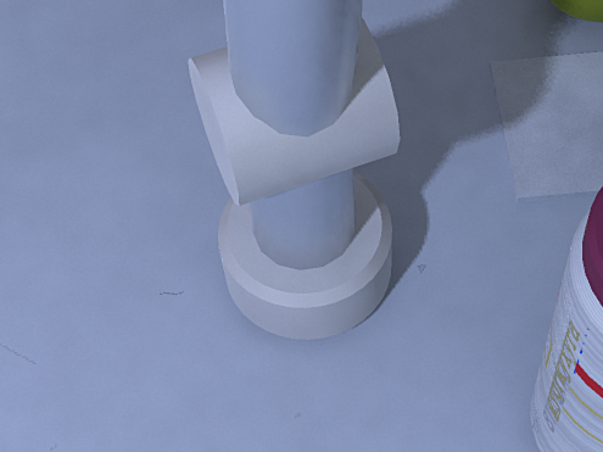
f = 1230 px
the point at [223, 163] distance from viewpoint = 0.416m
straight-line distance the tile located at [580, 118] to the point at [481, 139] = 0.044m
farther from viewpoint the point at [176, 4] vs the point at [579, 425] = The point at [176, 4]
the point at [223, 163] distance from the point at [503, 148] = 0.170m
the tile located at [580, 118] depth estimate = 0.542m
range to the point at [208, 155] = 0.546m
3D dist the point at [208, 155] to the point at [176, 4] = 0.092m
